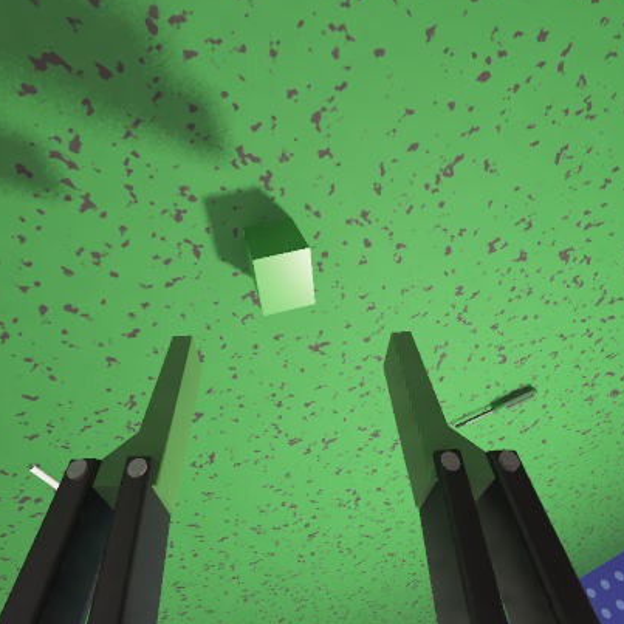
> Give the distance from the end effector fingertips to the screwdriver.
0.313 meters
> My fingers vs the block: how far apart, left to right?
Left: 0.006 meters
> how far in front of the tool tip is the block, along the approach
0.056 meters
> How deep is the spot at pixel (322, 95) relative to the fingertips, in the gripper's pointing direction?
0.111 meters
